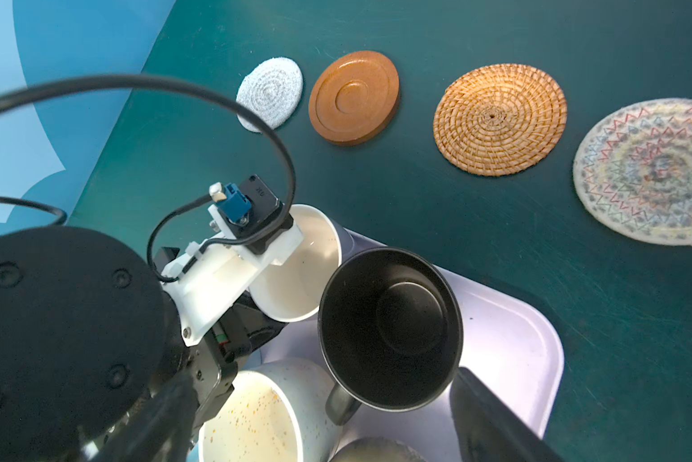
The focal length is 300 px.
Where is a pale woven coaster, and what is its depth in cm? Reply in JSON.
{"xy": [499, 120], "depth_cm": 28.2}
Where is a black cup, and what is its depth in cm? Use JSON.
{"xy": [389, 310], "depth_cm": 27.5}
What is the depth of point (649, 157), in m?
0.23
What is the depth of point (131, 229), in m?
0.48
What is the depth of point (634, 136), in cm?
23.4
